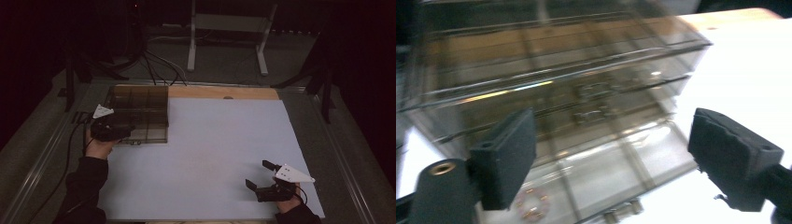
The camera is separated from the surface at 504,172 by 6.8 centimetres.
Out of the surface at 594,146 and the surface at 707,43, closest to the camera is the surface at 707,43.
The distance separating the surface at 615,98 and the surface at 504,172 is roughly 13.9 centimetres.
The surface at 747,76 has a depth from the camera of 33.1 centimetres.
